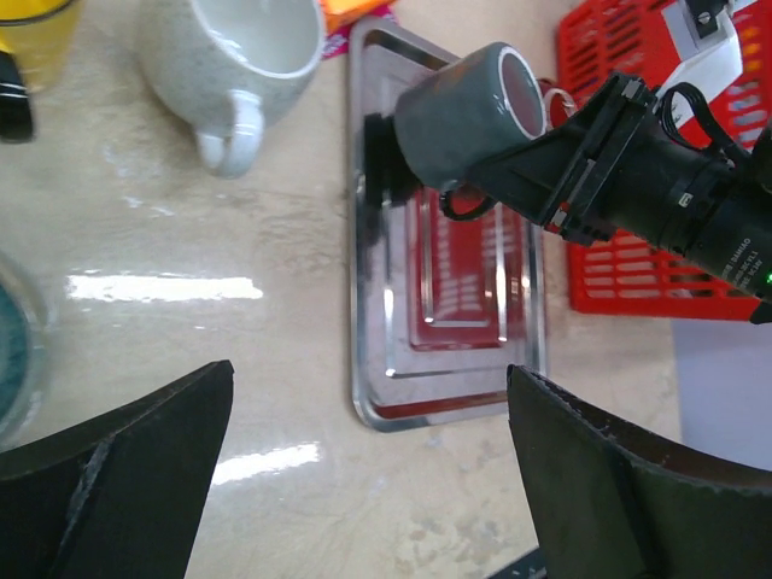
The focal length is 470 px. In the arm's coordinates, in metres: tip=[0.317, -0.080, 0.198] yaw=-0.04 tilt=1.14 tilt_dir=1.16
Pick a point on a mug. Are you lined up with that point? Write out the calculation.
Mug: at (463, 113)
Where the gripper would land, going straight down: (192, 370)
Error right in the picture ~ 0.142 m
Error up in the picture ~ 0.180 m
Picture right, in the arm's axes = (cos(yaw), sin(yaw)) = (cos(-0.04), sin(-0.04)) = (0.999, -0.040)
Picture up, in the arm's axes = (-sin(yaw), cos(yaw)) = (0.040, 0.999)
Move = error right * picture right + error up * picture up = 0.142 * (0.999, -0.040) + 0.180 * (0.040, 0.999) = (0.149, 0.174) m
New position = tip + move = (0.317, -0.080) + (0.149, 0.174) = (0.466, 0.094) m
Distance to move = sqrt(0.149**2 + 0.174**2) = 0.229 m
Lined up (within 0.02 m)? 0.229 >= 0.02, so no
